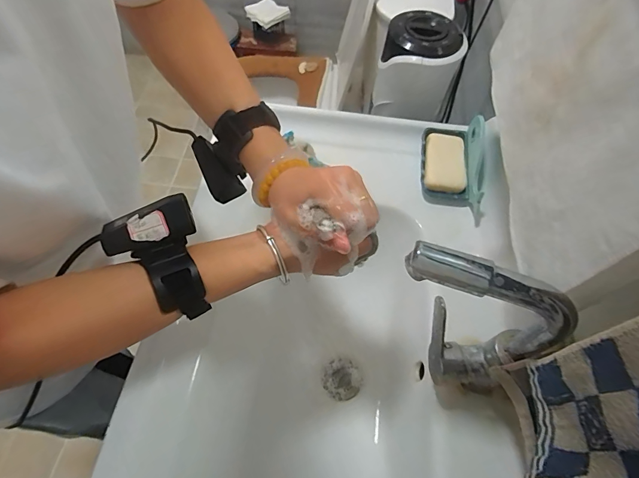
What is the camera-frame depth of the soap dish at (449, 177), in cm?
57.6
